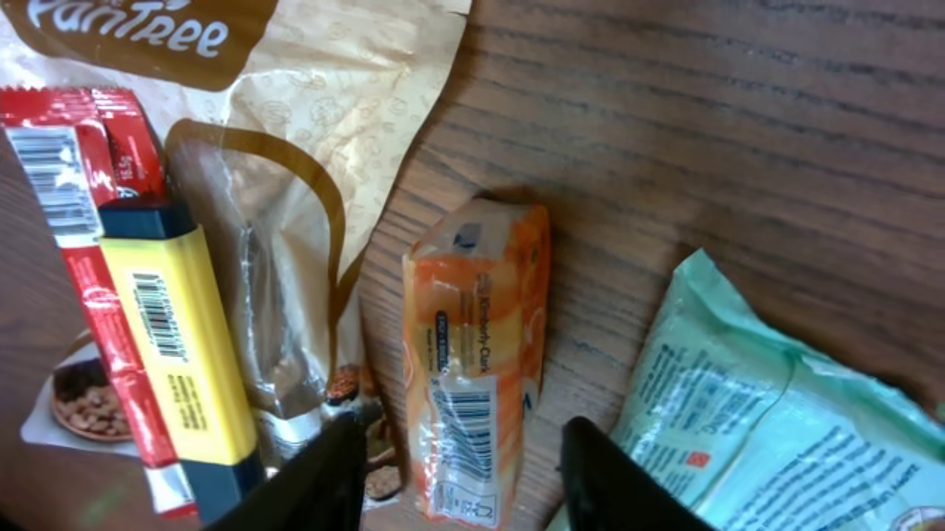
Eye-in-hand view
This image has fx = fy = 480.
### To get the tool pointing straight at the small orange foil packet at [476, 339], which way do I go and by how much, in millimeters?
right: 2, up: 14

### State whether the tan paper snack bag at [340, 133] appears left or right of the gripper.
left

### What's the approach-axis offset to the mint-green plastic pouch at [753, 398] from the fingertips, in millimeters? Digits only.
17

### What lateral offset do the fingertips have to make up to be aligned with the mint-green plastic pouch at [753, 398], in millimeters?
right: 67

### Tell me the along-axis distance from the gripper's tips to the small orange foil packet at [476, 339]. (in millimeters) Digits only.
14

